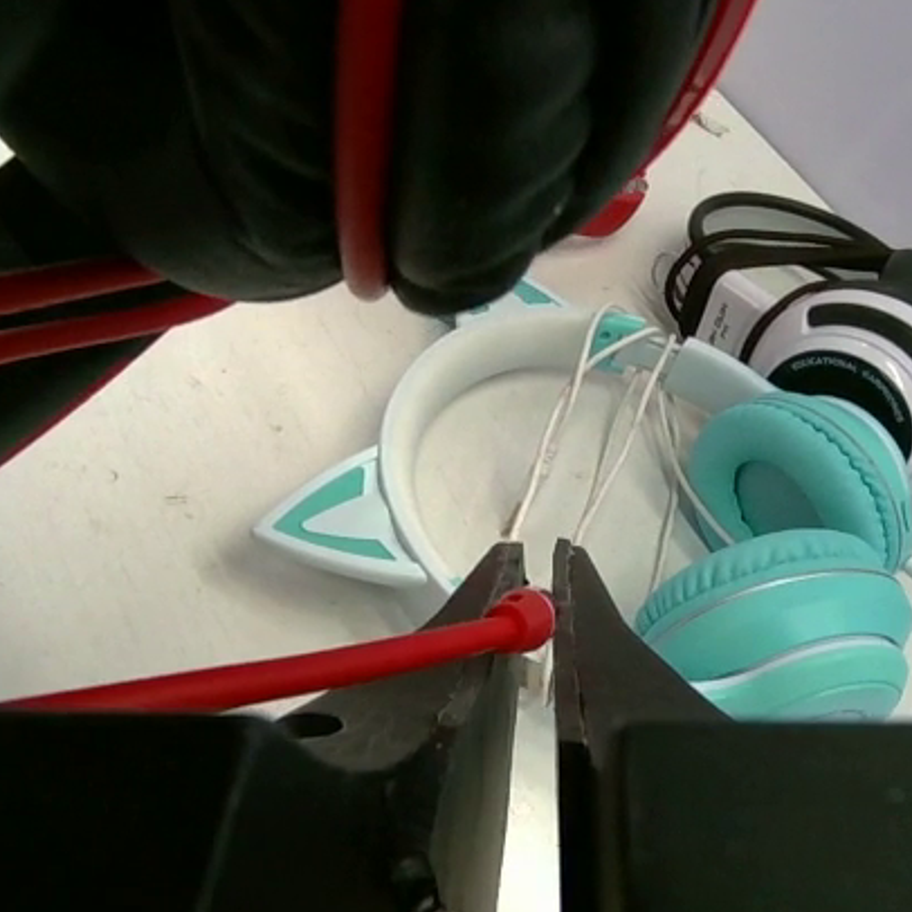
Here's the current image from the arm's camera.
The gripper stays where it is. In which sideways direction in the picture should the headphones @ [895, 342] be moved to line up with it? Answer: left
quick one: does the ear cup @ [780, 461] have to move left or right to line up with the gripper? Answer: left
